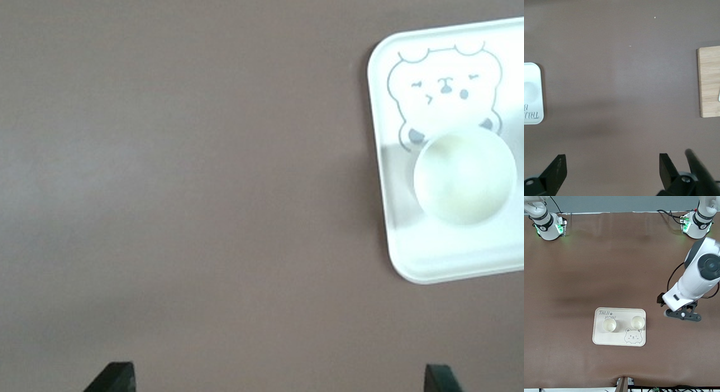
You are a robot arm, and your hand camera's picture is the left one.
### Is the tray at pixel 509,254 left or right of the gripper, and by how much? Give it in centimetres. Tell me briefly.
About 19.3 centimetres to the right.

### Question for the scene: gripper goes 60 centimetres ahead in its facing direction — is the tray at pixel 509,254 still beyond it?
No

